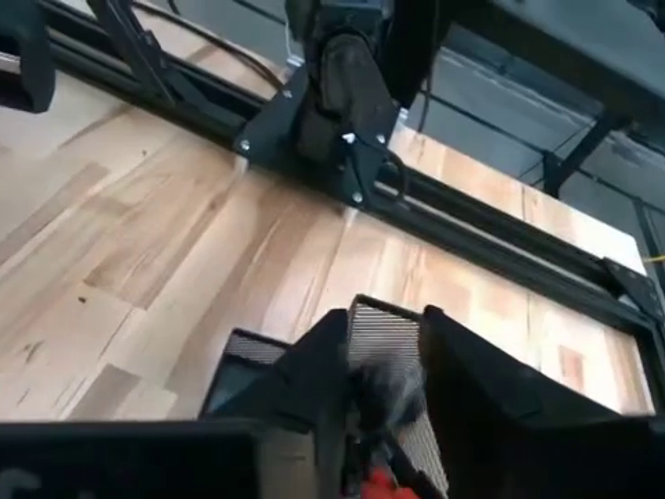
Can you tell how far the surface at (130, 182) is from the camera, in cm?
Around 35.4 centimetres.
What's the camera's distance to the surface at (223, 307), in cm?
Around 30.9 centimetres.
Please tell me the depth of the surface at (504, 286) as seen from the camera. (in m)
Around 0.419 metres.
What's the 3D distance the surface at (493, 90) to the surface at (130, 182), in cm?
Around 298.1 centimetres.
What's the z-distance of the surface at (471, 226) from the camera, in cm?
Around 44.3 centimetres.
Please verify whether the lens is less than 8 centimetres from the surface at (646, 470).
Yes.
